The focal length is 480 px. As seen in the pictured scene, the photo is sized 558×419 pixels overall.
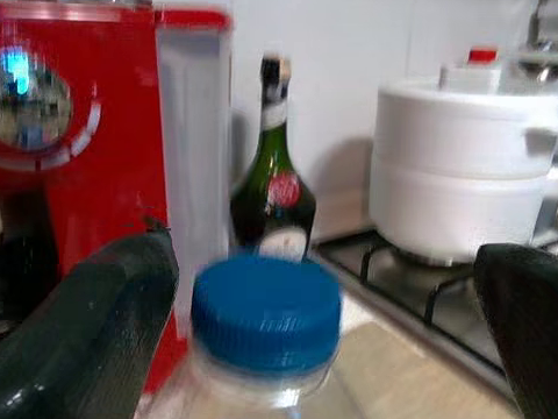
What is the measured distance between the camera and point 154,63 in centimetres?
25.5

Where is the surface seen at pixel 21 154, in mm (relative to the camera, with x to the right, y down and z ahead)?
(-125, -27, 231)

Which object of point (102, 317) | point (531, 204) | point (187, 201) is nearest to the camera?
point (102, 317)

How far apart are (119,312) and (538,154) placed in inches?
18.32

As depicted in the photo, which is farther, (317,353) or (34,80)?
(34,80)

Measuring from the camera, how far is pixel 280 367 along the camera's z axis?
85 mm

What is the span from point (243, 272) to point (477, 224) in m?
0.409

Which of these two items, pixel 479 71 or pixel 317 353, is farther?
pixel 479 71

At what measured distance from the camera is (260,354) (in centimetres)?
8.4

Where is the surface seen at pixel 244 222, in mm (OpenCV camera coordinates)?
(-35, 14, 484)

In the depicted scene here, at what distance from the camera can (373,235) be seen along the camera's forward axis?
0.600 meters

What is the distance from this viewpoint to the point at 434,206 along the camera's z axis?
0.460m

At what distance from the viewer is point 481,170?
1.432ft

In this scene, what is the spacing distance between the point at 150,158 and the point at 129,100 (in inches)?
1.38

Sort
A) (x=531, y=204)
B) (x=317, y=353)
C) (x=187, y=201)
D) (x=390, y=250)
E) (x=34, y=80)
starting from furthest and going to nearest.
(x=390, y=250) > (x=531, y=204) > (x=187, y=201) > (x=34, y=80) > (x=317, y=353)

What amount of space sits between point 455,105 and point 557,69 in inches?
11.14

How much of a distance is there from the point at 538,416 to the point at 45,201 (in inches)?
9.88

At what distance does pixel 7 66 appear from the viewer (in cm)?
21.7

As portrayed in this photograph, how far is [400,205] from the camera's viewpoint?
484 mm

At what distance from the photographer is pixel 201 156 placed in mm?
305

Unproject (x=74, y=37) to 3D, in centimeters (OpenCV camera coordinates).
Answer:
(-9.9, -8.4, 23.1)

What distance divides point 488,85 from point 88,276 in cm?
48.9

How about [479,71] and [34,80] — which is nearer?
[34,80]
